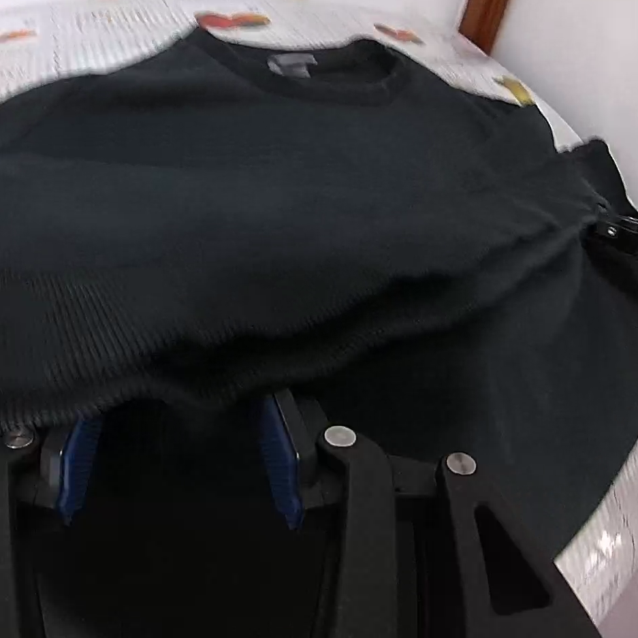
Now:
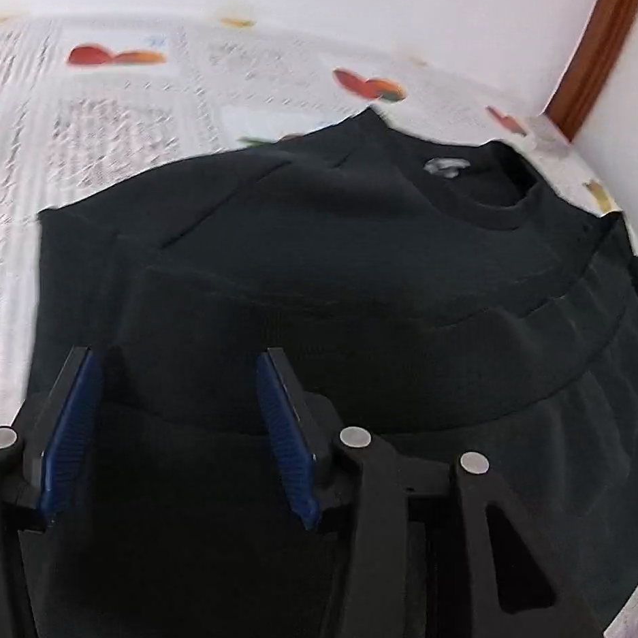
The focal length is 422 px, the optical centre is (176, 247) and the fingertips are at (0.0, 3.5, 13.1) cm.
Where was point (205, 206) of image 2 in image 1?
[30, 121]
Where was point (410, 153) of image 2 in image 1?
[244, 56]
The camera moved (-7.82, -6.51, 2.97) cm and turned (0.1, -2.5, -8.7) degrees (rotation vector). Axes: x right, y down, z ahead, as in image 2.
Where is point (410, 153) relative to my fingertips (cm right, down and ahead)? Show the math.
In image 1: (244, 56)
Lens distortion: too large to triangulate
Depth by eye ≈ 24.7 cm
Right of the camera ≈ 15.7 cm
Down from the camera ≈ -6.3 cm
Offset = (right, down, depth) − fingertips = (15.7, -6.3, 24.7) − (0.0, 3.5, 13.1) = (15.7, -9.8, 11.6) cm
Between the fingers? no
